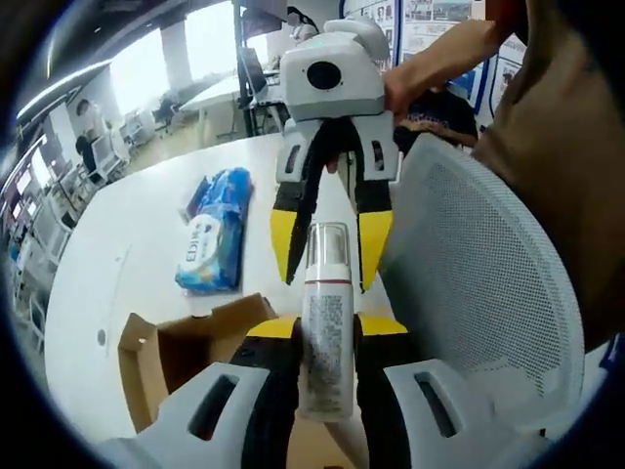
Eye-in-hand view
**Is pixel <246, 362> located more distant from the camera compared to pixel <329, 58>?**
No

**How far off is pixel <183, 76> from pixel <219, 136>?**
247.5 cm

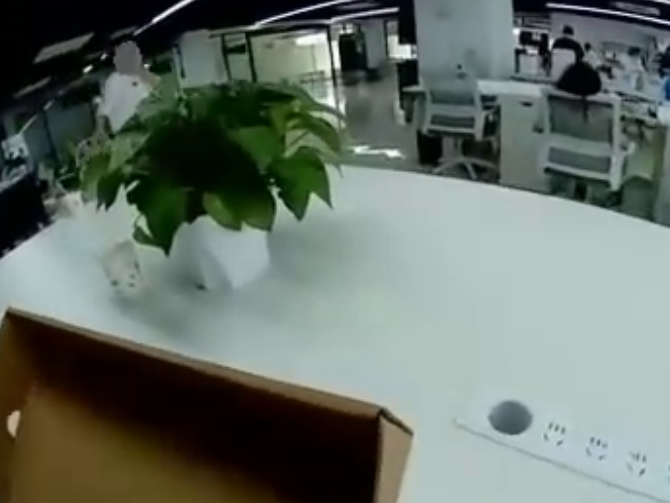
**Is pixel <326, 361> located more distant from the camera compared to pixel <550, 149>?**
No

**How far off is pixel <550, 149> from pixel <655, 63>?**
392.6 cm

